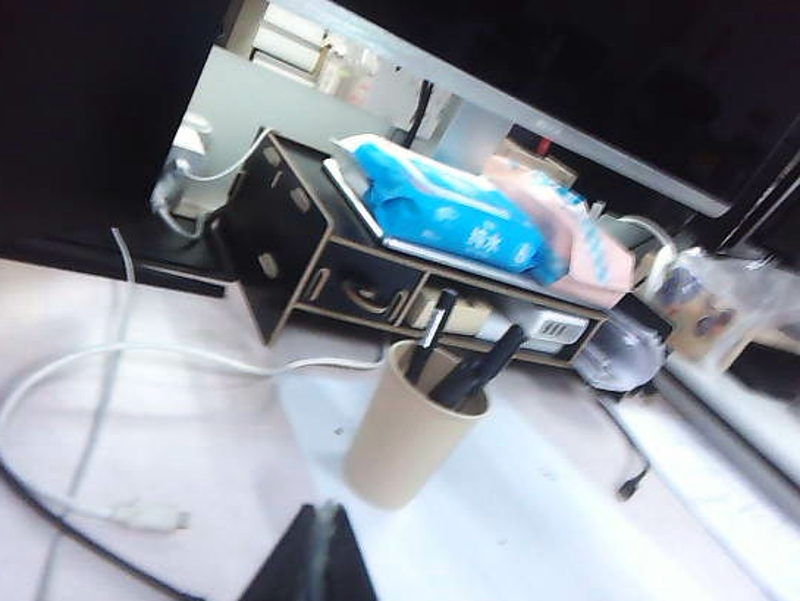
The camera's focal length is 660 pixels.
Q: What advance is still needed to bring the fingertips level with the beige paper cup? Tell me briefly.
A: 9.5 inches along the approach axis.
Q: right shift needed to reach the black marker at pixel (448, 296)? True or false?
A: True
Q: How far do I shift left or right to line up with the beige paper cup? Tell me briefly.
A: About 0.6 inches to the right, I think.
Q: How far forward along the approach axis does the black marker at pixel (448, 296) sit relative to the gripper's fingertips? Tell me briefly.
A: Something like 12.8 inches.
